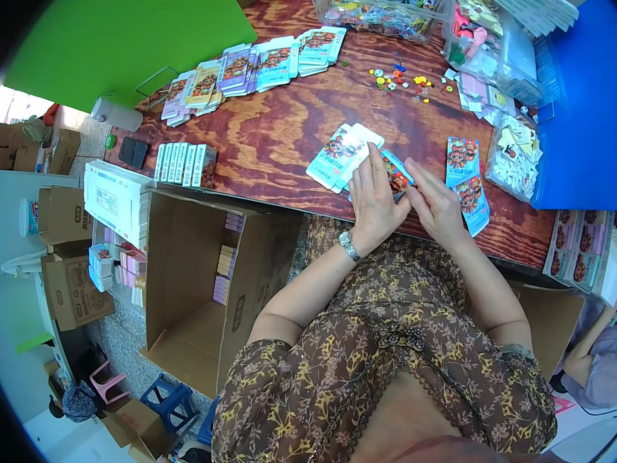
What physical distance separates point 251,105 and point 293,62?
0.144 meters

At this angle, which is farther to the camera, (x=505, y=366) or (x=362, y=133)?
(x=362, y=133)

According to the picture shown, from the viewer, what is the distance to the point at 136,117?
22.27 inches

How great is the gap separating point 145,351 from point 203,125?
2.356 feet

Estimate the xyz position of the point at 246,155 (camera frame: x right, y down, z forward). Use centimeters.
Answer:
(-14.1, -17.0, 50.2)

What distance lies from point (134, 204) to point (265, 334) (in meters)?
0.522

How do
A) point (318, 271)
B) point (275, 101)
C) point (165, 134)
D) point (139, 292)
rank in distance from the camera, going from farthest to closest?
point (139, 292) → point (165, 134) → point (275, 101) → point (318, 271)

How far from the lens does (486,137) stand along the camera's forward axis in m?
0.406

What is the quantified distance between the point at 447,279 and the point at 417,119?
14.09 inches

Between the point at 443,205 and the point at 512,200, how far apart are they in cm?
30.7

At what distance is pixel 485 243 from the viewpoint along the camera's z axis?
1.370 ft

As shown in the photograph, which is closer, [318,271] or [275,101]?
[318,271]

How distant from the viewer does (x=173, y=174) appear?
1.530 ft

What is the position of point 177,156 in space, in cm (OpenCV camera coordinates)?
(-30.3, -16.8, 46.4)

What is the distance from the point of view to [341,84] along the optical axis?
456 millimetres

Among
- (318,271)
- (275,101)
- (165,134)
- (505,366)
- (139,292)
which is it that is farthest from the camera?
(139,292)

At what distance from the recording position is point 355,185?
365 mm

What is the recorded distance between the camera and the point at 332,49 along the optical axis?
437 millimetres

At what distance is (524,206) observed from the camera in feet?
1.291

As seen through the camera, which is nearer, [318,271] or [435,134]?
[318,271]

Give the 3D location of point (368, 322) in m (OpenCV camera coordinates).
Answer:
(0.065, 0.102, 0.244)

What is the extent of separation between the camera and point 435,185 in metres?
0.295

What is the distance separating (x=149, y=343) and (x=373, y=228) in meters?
0.779
